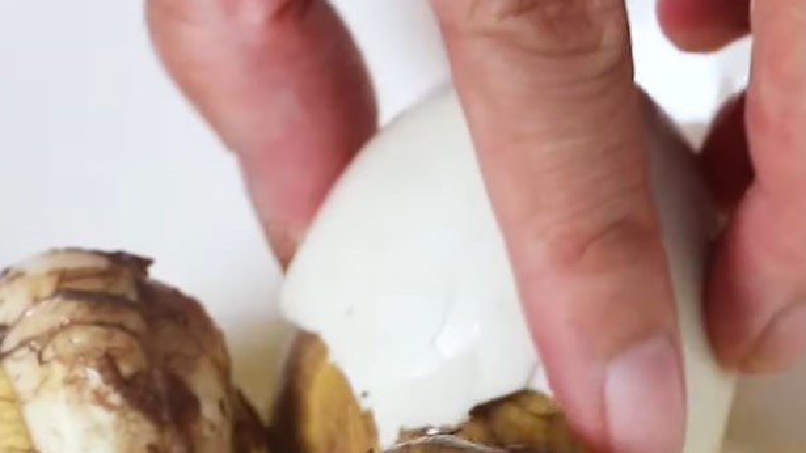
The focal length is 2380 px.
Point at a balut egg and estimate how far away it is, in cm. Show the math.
Location: (464, 318)
Endpoints: (283, 287), (731, 377)
Apparent span = sqrt((731 - 283)^2 + (377 - 287)^2) = 457 px
Real span: about 4.7 cm
Distance = focal length * real span / apparent span = 2380 * 4.7 / 457 = 24.5 cm
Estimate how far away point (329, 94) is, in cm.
29.9
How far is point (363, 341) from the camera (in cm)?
24.3
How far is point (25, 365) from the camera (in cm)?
23.2
